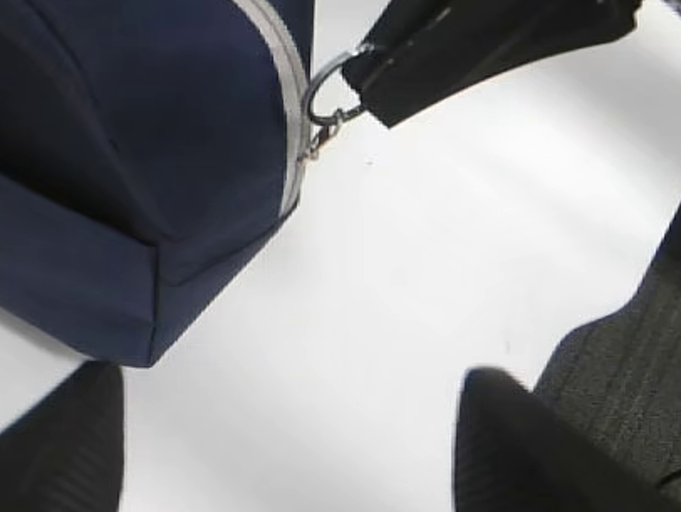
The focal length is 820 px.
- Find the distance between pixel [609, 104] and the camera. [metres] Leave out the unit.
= 0.51
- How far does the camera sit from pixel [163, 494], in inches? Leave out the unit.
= 15
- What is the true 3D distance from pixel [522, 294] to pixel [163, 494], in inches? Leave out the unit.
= 8
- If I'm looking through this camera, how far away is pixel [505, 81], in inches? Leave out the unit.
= 20
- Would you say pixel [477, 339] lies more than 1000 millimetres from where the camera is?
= no
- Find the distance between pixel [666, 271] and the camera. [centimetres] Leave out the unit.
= 129
